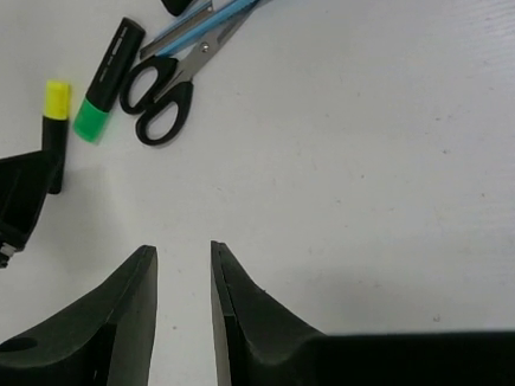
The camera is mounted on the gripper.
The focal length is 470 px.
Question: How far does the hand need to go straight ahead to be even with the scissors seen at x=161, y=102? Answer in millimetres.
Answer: 193 millimetres

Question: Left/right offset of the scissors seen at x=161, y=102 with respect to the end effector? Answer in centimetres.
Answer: 2.2 centimetres left

